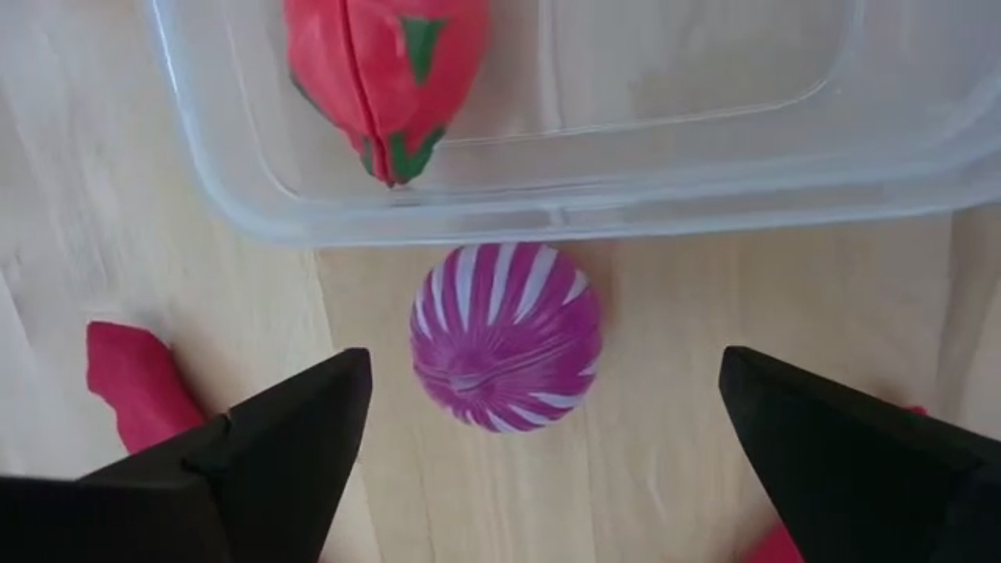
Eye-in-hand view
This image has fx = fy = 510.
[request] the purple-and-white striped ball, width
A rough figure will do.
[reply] 5 centimetres
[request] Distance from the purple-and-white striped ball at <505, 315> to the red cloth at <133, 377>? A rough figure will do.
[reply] 18 centimetres
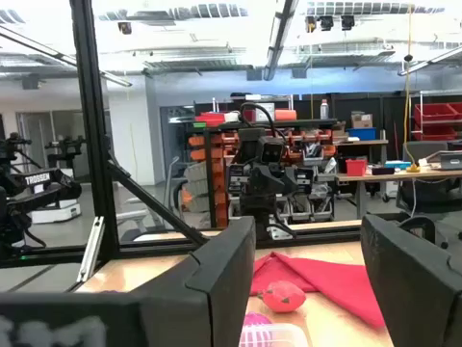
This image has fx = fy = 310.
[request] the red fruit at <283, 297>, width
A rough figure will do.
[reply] 5 centimetres
